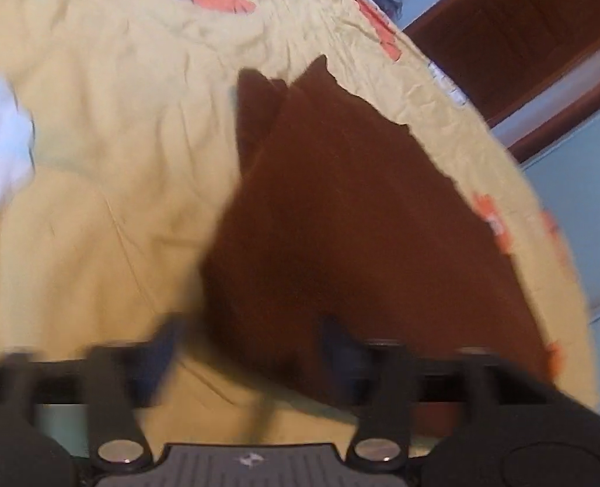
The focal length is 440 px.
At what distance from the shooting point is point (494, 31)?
2230 mm

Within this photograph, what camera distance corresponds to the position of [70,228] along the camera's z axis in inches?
5.96

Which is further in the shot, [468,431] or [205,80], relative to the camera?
[205,80]

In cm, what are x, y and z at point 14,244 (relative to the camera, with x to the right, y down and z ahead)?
(-9.9, 0.1, 13.2)

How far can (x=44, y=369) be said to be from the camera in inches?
3.23

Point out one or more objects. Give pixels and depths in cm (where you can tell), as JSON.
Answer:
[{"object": "yellow bedspread", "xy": [53, 5], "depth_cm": 17.6}, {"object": "folded brown garment", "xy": [351, 203]}]

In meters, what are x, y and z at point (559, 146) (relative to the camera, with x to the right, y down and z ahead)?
(1.033, -0.365, 1.496)

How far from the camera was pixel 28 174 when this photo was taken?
0.144 meters

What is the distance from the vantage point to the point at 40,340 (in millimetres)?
127

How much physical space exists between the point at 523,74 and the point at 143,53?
2811 millimetres

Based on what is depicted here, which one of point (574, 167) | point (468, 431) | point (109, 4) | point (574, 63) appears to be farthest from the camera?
point (574, 63)

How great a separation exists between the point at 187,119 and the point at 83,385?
17.0 cm

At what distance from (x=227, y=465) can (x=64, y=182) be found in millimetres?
138

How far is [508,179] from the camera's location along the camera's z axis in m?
0.694

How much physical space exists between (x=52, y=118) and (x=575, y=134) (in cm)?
179.0

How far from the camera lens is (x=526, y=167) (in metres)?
1.595

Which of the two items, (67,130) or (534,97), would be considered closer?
(67,130)

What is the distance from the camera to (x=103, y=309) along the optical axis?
15.0cm
